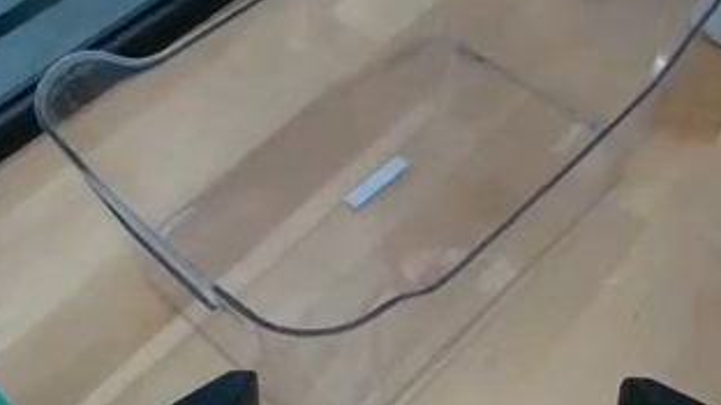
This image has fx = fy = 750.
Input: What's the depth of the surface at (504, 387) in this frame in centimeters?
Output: Roughly 32.1 cm from the viewpoint.
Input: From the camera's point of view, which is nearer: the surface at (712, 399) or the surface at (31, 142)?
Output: The nearer one is the surface at (712, 399).
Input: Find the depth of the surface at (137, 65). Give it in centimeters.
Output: 44.9 cm from the camera.
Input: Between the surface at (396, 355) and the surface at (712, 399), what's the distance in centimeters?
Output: I'd say 13.9 cm.
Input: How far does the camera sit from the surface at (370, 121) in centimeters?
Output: About 42.3 cm from the camera.
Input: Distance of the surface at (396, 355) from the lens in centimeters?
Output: I'd say 33.2 cm.
